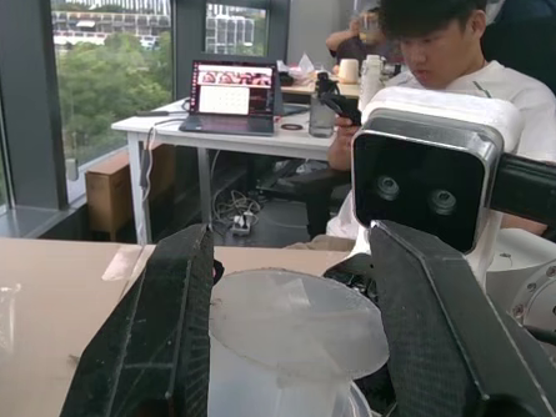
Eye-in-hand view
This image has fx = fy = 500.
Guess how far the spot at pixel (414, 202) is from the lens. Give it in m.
It's about 0.160 m away.
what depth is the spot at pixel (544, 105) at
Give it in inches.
Depth: 38.4 in.
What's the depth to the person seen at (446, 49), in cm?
Looks like 98.8 cm.
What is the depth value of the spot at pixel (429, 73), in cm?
I'd say 103.7 cm.
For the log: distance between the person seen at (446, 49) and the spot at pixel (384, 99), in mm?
About 921 mm.
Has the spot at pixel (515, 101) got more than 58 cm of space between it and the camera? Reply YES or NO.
YES
